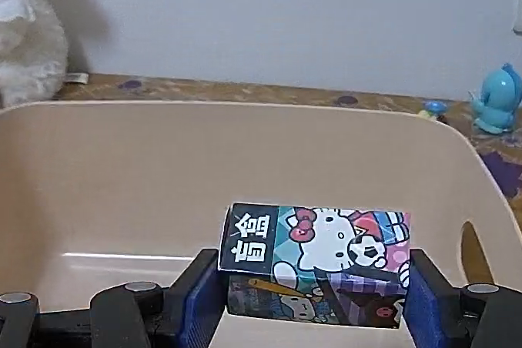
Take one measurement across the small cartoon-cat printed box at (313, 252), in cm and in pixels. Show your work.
Physical size ≈ 2.8 cm
Opposite edges: (310, 321), (316, 208)
Size in the image = √((316 - 310)² + (321 - 208)²) = 113 px
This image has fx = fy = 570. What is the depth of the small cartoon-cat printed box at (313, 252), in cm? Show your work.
Depth = focal length · physical size / size in the image = 570 · 2.8 / 113 = 14.1 cm
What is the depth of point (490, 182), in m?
0.280
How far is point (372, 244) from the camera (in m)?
0.133
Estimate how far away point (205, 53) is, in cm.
65.2
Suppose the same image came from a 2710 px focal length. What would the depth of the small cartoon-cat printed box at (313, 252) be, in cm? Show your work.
Depth = focal length · physical size / size in the image = 2710 · 2.8 / 113 = 67.2 cm
